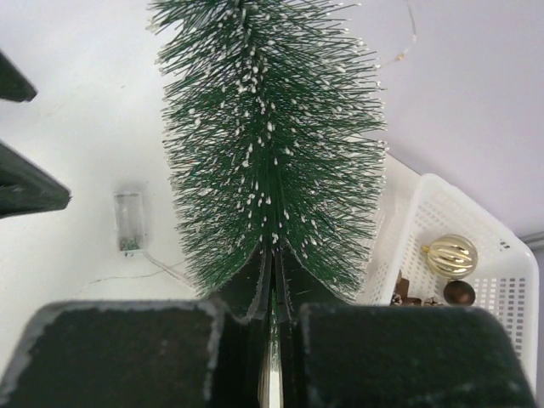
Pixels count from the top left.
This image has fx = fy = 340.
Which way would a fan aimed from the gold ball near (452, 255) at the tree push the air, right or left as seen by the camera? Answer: Left.
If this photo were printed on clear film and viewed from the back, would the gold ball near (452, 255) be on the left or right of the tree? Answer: Left.
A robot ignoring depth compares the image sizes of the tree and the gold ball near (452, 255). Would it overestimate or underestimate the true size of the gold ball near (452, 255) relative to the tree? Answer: Underestimate.
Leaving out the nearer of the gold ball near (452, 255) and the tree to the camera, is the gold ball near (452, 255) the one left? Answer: Yes.
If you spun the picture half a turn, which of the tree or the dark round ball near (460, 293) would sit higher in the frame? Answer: The dark round ball.
